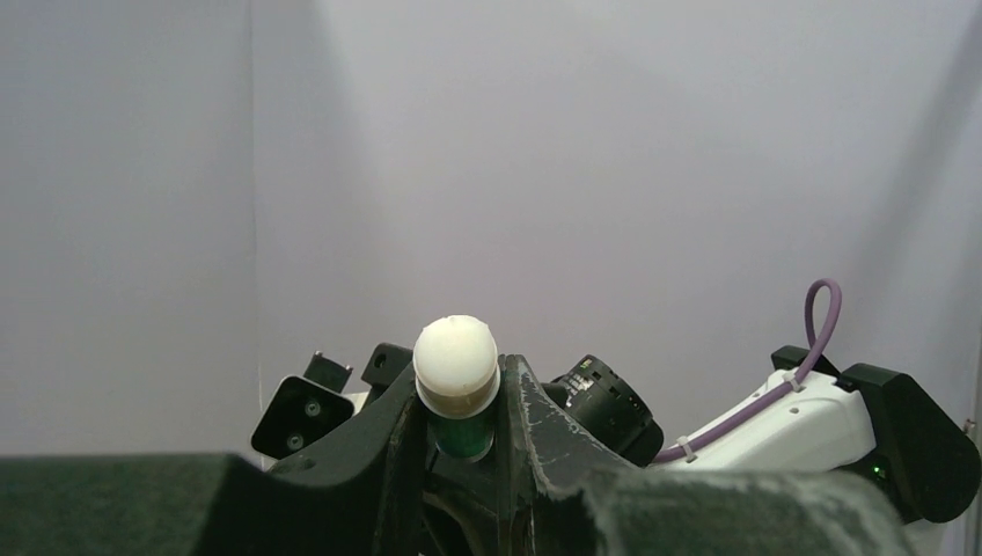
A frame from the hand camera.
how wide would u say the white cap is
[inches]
0.7 in
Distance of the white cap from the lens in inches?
4.2 in
